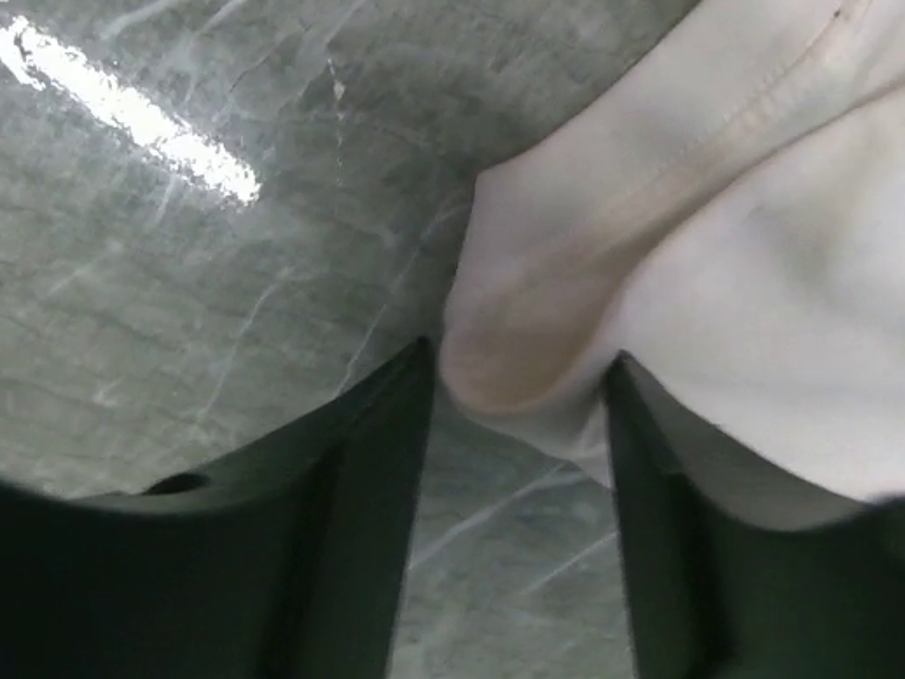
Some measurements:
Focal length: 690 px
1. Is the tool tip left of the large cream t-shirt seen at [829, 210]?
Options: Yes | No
Yes
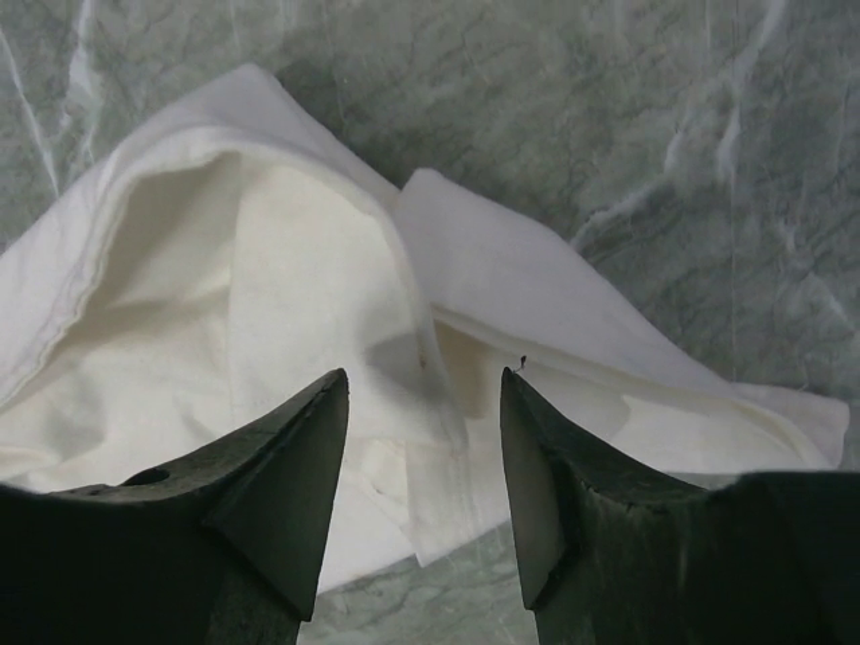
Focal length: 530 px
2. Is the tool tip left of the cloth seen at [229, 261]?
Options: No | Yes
No
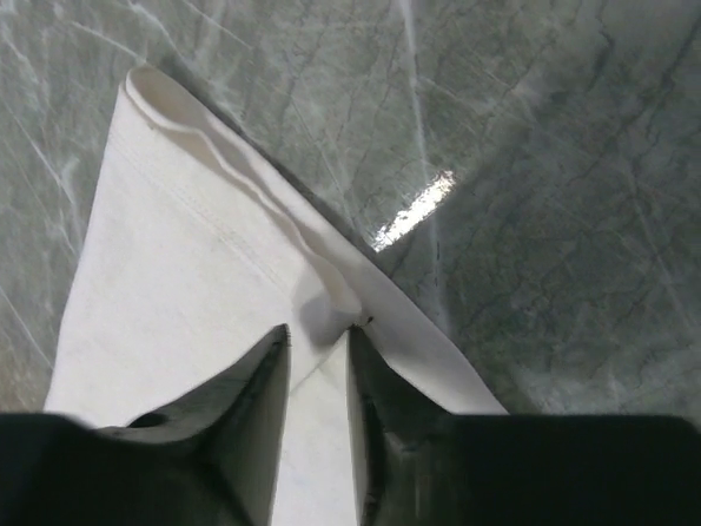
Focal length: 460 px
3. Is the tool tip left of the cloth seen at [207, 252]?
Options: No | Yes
No
